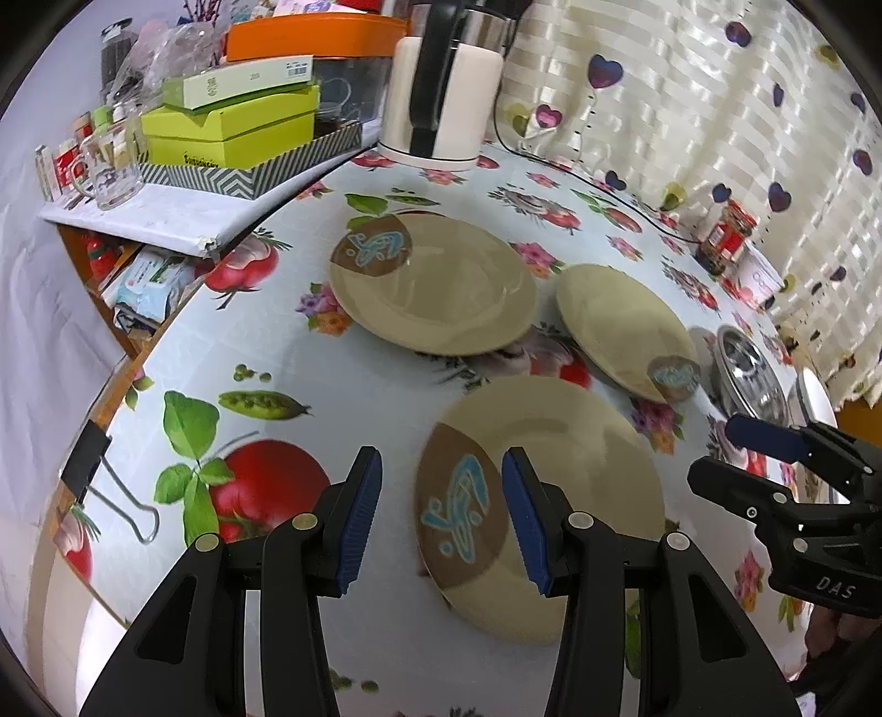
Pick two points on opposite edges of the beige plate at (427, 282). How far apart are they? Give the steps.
Actual span ≈ 14.6 cm
Edge pixels: (331, 257), (535, 311)
Apparent span = sqrt((535 - 331)^2 + (311 - 257)^2) = 211 px
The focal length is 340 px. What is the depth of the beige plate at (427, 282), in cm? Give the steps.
Distance from the camera = focal length * actual span / apparent span = 340 * 14.6 / 211 = 23.5 cm
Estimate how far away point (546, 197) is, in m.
0.398
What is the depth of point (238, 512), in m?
0.135
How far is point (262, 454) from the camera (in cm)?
15.4
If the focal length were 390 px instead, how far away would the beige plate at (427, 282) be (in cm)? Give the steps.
Distance from the camera = focal length * actual span / apparent span = 390 * 14.6 / 211 = 27.0 cm
